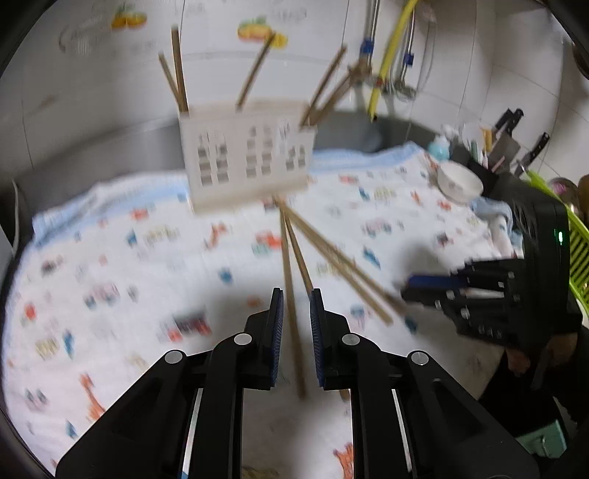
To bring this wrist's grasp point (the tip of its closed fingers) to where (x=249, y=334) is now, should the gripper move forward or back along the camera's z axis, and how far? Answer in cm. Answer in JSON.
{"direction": "back", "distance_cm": 4.6}

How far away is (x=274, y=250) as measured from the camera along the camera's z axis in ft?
0.871

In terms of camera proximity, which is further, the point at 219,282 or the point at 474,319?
the point at 219,282

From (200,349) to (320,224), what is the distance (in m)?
0.216

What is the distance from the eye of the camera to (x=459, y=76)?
38.4 centimetres

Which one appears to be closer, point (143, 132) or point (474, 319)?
point (474, 319)

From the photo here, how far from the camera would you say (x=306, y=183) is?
37.0 cm

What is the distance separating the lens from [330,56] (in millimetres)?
364

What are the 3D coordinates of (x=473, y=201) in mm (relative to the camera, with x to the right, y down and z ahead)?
(426, -89, 421)

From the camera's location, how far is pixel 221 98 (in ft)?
1.098

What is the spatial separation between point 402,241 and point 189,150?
30.9cm

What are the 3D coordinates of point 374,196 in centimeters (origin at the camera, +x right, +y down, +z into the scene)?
(14.0, -7.6, 38.7)

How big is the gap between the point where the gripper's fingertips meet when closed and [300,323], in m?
0.082

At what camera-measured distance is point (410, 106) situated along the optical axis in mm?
564

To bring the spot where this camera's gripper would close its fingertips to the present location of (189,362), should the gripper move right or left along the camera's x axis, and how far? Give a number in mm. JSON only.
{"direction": "left", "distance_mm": 39}

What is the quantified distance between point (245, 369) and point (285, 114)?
279 millimetres

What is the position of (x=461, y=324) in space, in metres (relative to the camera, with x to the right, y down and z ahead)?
(0.118, 0.062, 0.122)

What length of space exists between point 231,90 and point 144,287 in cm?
34.9

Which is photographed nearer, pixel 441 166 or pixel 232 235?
pixel 232 235

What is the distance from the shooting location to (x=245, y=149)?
268mm

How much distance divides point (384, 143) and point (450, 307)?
1.872 feet

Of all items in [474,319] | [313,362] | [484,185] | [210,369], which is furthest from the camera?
[484,185]

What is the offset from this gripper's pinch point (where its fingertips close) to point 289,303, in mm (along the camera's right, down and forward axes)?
(-7, 28, 83)

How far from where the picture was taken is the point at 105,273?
0.198m

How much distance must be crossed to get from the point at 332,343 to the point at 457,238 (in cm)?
37.3

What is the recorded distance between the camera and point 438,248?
11.97 inches

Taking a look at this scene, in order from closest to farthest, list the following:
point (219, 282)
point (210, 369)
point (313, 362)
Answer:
1. point (210, 369)
2. point (313, 362)
3. point (219, 282)
